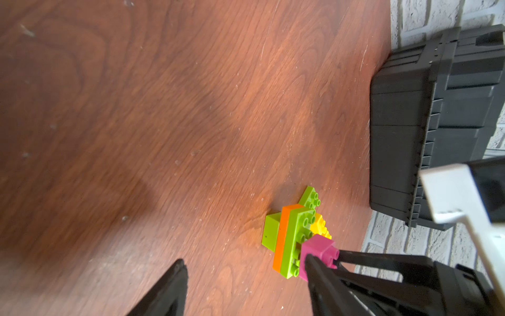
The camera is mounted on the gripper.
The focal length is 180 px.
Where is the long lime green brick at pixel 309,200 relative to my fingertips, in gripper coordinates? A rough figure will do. 0.08 m right, 0.06 m down and 0.13 m forward
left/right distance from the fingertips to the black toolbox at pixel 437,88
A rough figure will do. 0.32 m right
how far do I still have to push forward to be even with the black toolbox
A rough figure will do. about 0.25 m
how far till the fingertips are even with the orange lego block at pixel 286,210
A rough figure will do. about 0.08 m
